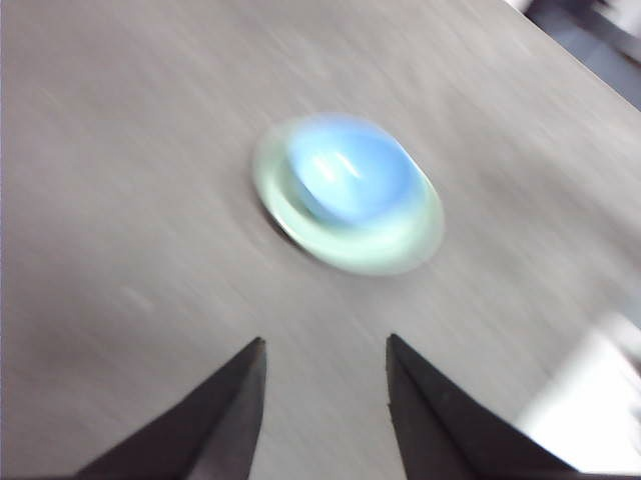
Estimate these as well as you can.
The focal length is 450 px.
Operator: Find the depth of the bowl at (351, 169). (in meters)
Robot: 0.527 meters.
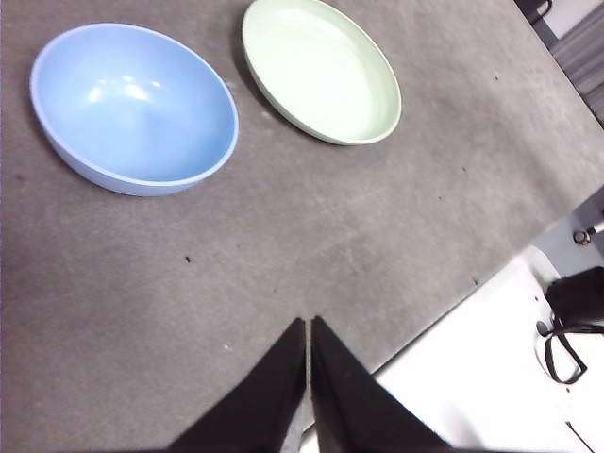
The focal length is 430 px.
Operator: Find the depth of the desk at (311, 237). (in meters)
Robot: 0.394 meters.
